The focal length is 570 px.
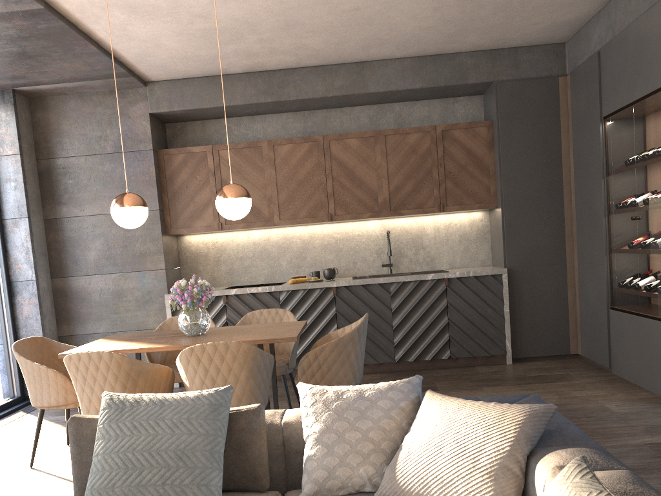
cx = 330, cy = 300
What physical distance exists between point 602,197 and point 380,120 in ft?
7.80

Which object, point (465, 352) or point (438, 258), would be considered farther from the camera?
point (438, 258)

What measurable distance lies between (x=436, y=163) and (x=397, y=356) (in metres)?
1.97

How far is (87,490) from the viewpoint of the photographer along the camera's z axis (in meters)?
2.03

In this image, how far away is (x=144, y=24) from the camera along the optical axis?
4.28 meters

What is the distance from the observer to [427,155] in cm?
572

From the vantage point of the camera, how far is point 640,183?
4285 millimetres

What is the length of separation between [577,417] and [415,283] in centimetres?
215

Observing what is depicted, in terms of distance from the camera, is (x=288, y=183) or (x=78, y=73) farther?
(x=288, y=183)

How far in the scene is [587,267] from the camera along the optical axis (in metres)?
5.29

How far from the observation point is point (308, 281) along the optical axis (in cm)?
580

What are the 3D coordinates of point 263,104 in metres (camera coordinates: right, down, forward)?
(-0.67, -1.95, 5.66)

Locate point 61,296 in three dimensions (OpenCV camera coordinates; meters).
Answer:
(-2.76, -0.04, 5.85)

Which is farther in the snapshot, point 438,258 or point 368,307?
point 438,258

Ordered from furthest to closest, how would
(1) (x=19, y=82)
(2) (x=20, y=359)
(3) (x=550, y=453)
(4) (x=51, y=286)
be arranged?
(4) (x=51, y=286) → (1) (x=19, y=82) → (2) (x=20, y=359) → (3) (x=550, y=453)

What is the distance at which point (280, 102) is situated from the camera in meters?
5.64

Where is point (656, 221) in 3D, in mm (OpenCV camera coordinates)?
(2347, -565, 4109)

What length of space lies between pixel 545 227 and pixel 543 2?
2.01 metres

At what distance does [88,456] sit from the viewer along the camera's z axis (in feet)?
7.28

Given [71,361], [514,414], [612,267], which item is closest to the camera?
[514,414]

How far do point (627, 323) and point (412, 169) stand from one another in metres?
2.46

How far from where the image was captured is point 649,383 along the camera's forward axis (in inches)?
171

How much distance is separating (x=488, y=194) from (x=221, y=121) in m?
2.91
